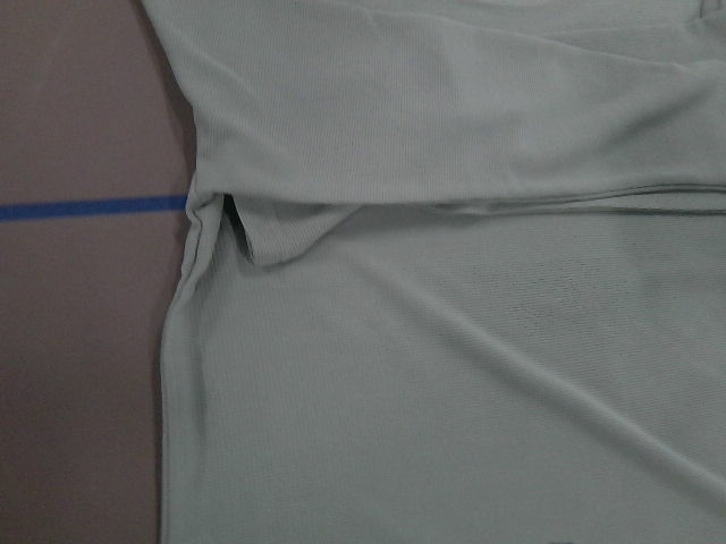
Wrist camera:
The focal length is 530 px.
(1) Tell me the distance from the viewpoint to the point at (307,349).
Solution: Depth: 30.5 cm.
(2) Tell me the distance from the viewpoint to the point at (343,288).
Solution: Depth: 32.0 cm.
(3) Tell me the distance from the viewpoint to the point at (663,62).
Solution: Depth: 45.2 cm.
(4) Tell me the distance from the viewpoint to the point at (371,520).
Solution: Depth: 28.4 cm.
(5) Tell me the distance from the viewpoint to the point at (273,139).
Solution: Depth: 33.5 cm.
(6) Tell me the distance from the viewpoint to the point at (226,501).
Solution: Depth: 27.2 cm.
